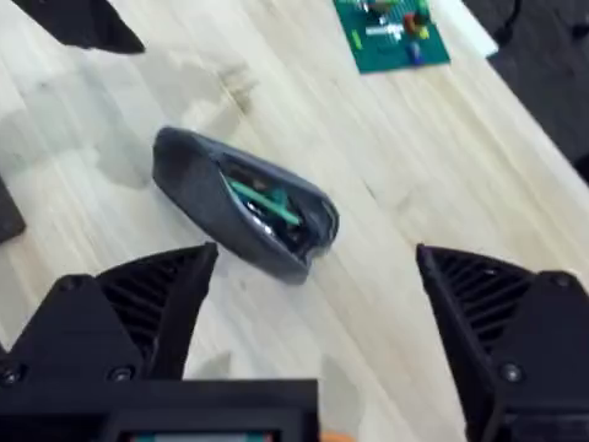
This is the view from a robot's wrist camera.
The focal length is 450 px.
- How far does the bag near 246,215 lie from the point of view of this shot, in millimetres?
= 465
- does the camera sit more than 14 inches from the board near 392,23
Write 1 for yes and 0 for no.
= 1
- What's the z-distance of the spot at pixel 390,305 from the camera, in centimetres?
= 55.7
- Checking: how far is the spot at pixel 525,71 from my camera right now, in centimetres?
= 197.8
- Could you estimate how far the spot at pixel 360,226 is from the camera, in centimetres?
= 58.4
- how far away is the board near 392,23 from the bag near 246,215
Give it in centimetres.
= 43.5
